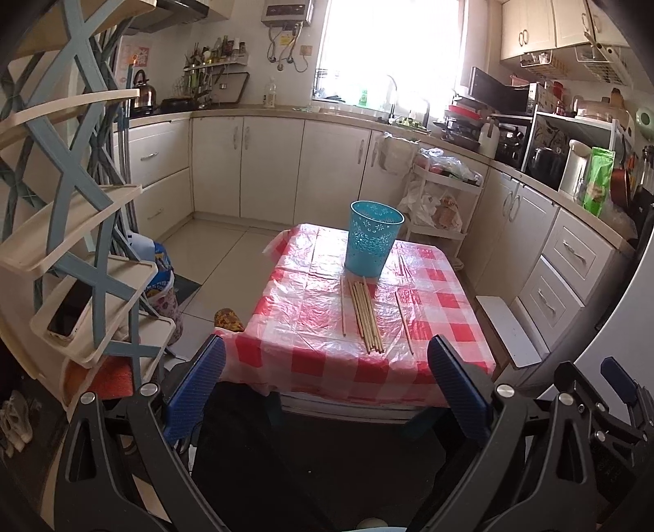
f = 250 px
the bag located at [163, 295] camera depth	0.70 meters
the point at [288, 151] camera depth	1.35 meters
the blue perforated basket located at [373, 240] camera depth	0.56 meters
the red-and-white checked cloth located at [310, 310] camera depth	0.50 meters
